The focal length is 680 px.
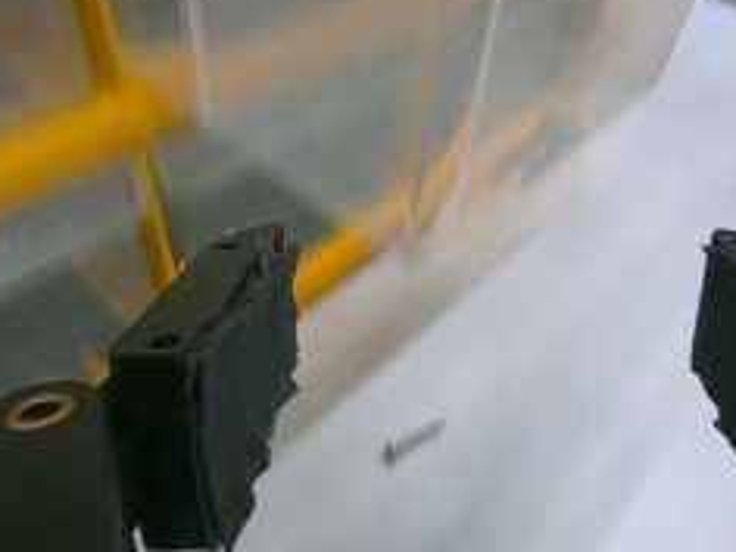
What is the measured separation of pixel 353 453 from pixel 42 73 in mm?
153

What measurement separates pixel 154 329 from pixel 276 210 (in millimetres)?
169

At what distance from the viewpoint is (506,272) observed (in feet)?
0.993

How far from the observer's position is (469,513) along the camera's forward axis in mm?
227

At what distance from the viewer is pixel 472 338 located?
0.278 m

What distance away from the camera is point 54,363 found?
0.210m

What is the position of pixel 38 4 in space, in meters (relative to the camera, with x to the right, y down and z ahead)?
(-0.069, -0.058, 0.149)

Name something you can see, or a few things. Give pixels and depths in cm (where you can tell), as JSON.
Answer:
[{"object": "screw", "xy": [413, 441], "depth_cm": 24.5}, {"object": "clear drawer", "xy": [444, 51]}]

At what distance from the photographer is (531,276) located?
30.2cm

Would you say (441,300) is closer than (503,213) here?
Yes

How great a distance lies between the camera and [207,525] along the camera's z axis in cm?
7.8

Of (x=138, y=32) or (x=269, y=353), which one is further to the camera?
(x=138, y=32)

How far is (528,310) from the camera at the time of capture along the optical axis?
0.944 feet

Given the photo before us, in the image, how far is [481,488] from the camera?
23.3cm

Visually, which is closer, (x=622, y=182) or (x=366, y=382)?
(x=366, y=382)

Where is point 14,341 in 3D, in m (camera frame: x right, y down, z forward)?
(-0.096, 0.018, 0.194)

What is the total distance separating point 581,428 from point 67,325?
0.583 ft

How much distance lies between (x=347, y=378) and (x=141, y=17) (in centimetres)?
15.0
